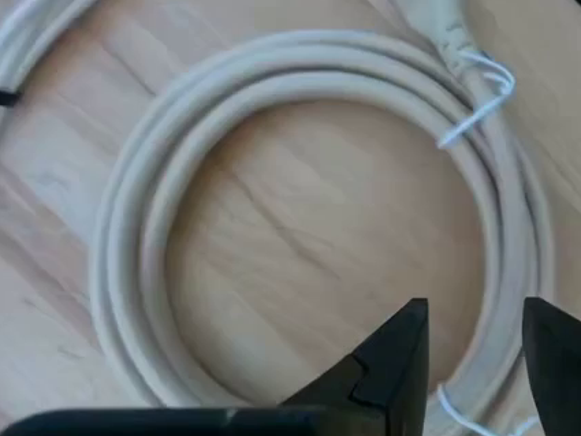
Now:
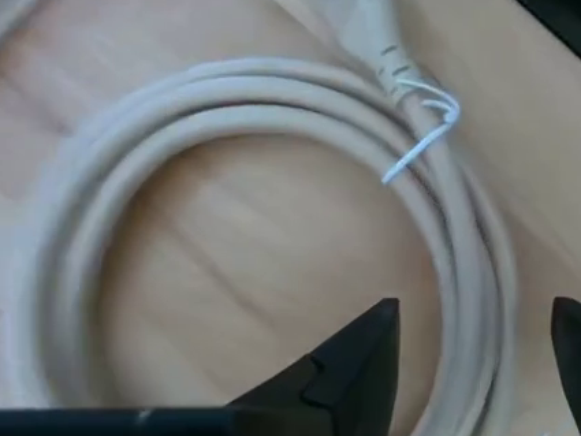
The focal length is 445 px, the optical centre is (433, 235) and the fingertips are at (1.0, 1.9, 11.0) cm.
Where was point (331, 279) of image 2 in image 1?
[387, 237]
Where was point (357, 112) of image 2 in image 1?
[419, 82]
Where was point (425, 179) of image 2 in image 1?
[479, 146]
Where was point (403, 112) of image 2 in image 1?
[463, 84]
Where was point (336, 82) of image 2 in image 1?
[401, 54]
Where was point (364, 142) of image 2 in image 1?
[423, 109]
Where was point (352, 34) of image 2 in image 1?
[418, 12]
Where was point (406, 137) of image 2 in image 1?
[462, 106]
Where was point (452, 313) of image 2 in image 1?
[495, 277]
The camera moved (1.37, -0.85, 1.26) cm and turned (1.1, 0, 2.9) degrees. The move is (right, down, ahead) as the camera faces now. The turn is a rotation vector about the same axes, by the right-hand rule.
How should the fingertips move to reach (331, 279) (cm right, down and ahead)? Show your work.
Same point in image 1: (387, 237)
Lens distortion: small
Without the rotation = (387, 237) rotated by (-1.1, 0, -2.9) degrees = (387, 248)
Parallax in x = 387 - 331 = 56 px
Pixels from centre = 387 - 433 = -46 px
Depth = (focal length · move right - pixels from centre · move ahead) / parallax = (445 · 1.37 - (-46) · 1.26) / 56 = (609.65 - (-57.96)) / 56 = 667.61 / 56 = 11.9 cm
Right of the camera = (x - centre x) · depth / focal length = (331 - 433) · 11.9 / 445 = -2.7 cm
Down from the camera = (y - centre y) · depth / focal length = (279 - 235) · 11.9 / 445 = 1.2 cm
Offset = (right, down, depth) - fingertips = (-2.7, 1.2, 11.9) - (1.0, 1.9, 11.0) = (-3.7, -0.7, 0.9) cm
Is that point where the fingertips would close? maybe
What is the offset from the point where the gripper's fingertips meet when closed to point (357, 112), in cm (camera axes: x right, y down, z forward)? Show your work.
Same point in image 1: (419, 82)
Lens distortion: small
Without the rotation = (419, 82) rotated by (-1.1, 0, -2.9) degrees = (412, 92)
Parallax in x = 412 - 357 = 55 px
Pixels from centre = 412 - 433 = -21 px
Depth = (focal length · move right - pixels from centre · move ahead) / parallax = (445 · 1.37 - (-21) · 1.26) / 55 = (609.65 - (-26.46)) / 55 = 636.11 / 55 = 11.6 cm
Right of the camera = (x - centre x) · depth / focal length = (357 - 433) · 11.6 / 445 = -2.0 cm
Down from the camera = (y - centre y) · depth / focal length = (112 - 235) · 11.6 / 445 = -3.2 cm
Offset = (right, down, depth) - fingertips = (-2.0, -3.2, 11.6) - (1.0, 1.9, 11.0) = (-3.0, -5.1, 0.6) cm
Is that point where the fingertips would close? no
